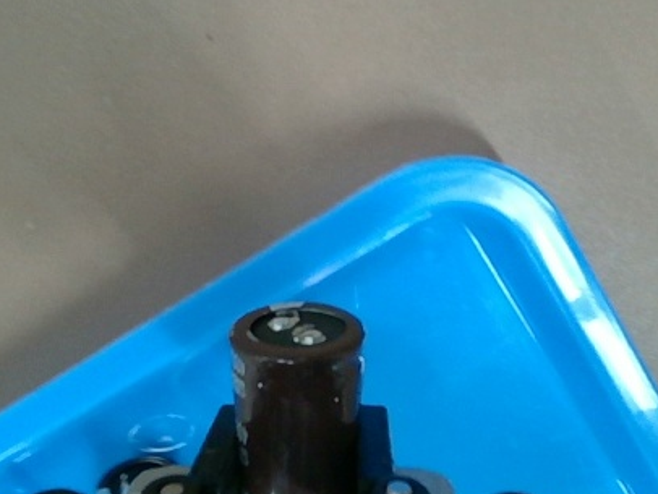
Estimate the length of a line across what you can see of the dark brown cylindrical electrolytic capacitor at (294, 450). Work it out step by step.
Actual size: about 2.7 cm
Endpoints: (240, 450), (358, 450)
Apparent size = 358 - 240 = 118 px
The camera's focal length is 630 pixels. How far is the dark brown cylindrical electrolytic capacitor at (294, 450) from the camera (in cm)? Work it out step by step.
Depth = focal length * actual size / apparent size = 630 * 2.7 / 118 = 14.4 cm
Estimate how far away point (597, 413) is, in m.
0.221
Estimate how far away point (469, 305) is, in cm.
21.7
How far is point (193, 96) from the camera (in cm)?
20.2
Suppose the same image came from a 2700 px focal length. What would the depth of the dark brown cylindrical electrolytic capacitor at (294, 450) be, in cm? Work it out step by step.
Depth = focal length * actual size / apparent size = 2700 * 2.7 / 118 = 61.8 cm
